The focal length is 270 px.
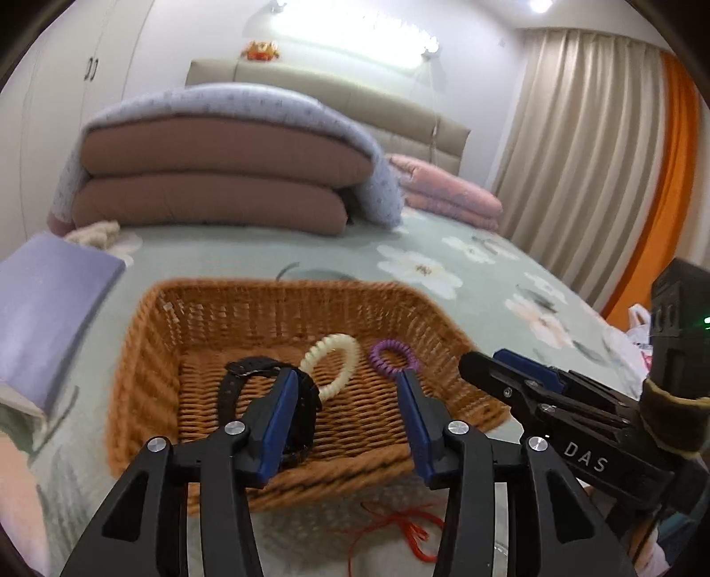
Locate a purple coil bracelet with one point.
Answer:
[393, 357]

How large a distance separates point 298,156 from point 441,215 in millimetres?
930

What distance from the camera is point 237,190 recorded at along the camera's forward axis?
1.481 feet

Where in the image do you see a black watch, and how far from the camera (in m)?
(246, 373), 0.132 m

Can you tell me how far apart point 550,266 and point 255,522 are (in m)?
1.99

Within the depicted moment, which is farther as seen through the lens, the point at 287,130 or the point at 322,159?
the point at 322,159

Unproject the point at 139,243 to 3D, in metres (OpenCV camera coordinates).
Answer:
(-0.355, -0.101, 0.356)

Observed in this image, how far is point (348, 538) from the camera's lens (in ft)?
0.43

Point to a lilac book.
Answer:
(49, 302)

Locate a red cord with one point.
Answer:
(408, 528)

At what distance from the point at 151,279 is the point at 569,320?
3.051 ft

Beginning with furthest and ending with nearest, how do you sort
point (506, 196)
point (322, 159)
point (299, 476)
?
point (506, 196) → point (322, 159) → point (299, 476)

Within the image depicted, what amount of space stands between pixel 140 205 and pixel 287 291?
39.1cm

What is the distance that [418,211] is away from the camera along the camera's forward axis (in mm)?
1128

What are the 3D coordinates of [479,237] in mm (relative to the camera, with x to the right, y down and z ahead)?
(582, -297, 1103)

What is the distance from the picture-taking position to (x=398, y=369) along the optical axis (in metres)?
0.24

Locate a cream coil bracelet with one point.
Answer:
(344, 355)

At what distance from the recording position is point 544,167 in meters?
1.39

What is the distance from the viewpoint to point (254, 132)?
16.29 inches

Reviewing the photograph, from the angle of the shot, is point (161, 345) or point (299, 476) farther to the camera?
point (161, 345)

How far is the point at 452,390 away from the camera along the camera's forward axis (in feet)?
0.78

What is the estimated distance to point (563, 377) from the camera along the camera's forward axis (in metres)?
0.14

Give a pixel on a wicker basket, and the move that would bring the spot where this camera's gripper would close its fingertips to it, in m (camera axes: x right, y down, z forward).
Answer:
(147,364), offset (-0.137, 0.006, 0.015)
